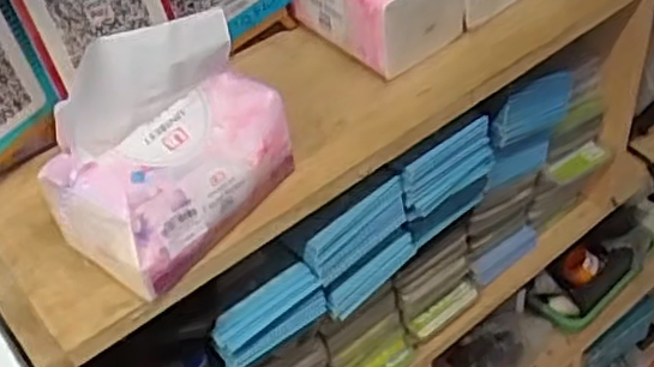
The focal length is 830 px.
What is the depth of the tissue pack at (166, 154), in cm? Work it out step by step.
Endpoints: (51, 213), (230, 41)
Real size: about 15.7 cm
Size in the image = sqrt((230 - 51)^2 + (213 - 41)^2) = 248 px
Depth = focal length * real size / size in the image = 830 * 15.7 / 248 = 52.5 cm
